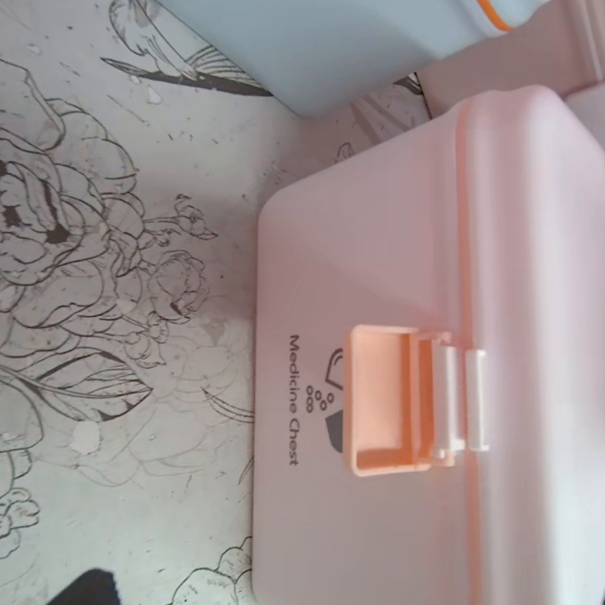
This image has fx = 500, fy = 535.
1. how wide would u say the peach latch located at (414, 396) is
4.5 cm
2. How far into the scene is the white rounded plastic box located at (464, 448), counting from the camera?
16.6 cm
